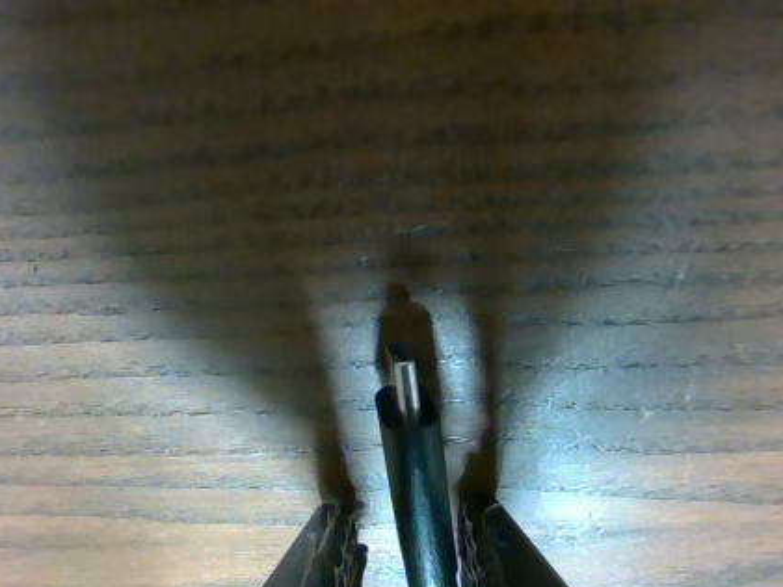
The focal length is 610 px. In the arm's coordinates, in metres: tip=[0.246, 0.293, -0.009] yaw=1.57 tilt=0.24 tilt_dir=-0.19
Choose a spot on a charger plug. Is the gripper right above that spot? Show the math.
Charger plug: at (413, 446)
Going straight down, the gripper lands at: (391, 552)
Gap right in the picture ≈ 0.003 m
Gap up in the picture ≈ 0.025 m
Picture right, in the arm's axes = (cos(yaw), sin(yaw)) = (cos(1.57), sin(1.57)) = (0.001, 1.000)
Picture up, in the arm's axes = (-sin(yaw), cos(yaw)) = (-1.000, 0.001)
Move = gap right × picture right + gap up × picture up = 0.003 × (0.001, 1.000) + 0.025 × (-1.000, 0.001) = (-0.025, 0.003) m
Goal = tip + move = (0.246, 0.293) + (-0.025, 0.003) = (0.221, 0.296) m
Length of the move = √((-0.025)² + 0.003²) = 0.025 m
Lined up (within 0.02 m)? 0.025 ≥ 0.02, so no
